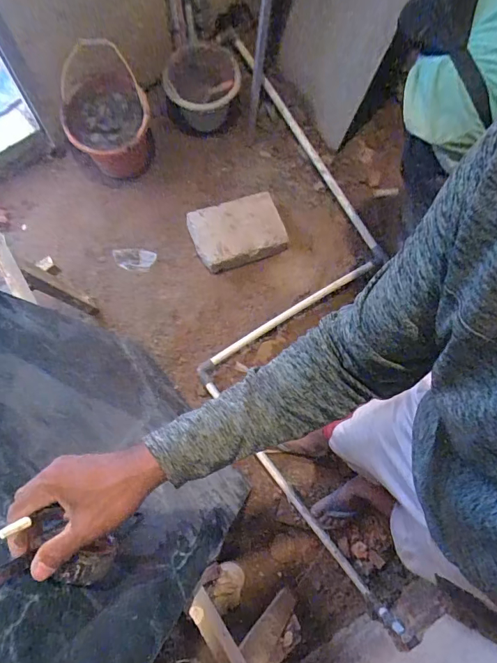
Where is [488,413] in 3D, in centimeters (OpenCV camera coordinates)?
(15.7, 5.5, 27.2)

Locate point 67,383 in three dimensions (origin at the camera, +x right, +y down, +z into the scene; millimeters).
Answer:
(-314, 97, 733)

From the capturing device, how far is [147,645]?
392 mm

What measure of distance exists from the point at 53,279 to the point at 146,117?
677 millimetres

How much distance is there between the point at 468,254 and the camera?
27.2 cm

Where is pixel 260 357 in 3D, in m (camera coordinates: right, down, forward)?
(0.041, 0.107, 1.493)

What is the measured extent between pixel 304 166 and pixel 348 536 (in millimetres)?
1319

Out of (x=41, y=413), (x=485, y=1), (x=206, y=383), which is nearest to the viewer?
(x=41, y=413)

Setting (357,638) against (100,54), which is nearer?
(357,638)

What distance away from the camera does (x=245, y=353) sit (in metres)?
1.47

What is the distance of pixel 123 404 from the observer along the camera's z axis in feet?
2.90

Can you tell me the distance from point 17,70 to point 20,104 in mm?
174

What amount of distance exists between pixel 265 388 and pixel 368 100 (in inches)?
58.39

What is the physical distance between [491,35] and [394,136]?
999 millimetres

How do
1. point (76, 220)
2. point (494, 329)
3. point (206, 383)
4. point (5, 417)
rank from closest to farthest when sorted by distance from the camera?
point (494, 329) < point (5, 417) < point (206, 383) < point (76, 220)

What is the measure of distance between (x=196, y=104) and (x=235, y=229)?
477mm

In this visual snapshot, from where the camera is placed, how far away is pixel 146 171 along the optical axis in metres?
1.70

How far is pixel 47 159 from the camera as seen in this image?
69.73 inches

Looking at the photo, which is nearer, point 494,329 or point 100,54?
point 494,329

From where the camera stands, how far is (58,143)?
5.718 ft

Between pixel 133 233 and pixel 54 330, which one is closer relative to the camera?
pixel 54 330

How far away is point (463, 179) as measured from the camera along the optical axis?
0.28 metres

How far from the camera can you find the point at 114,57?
1535 millimetres
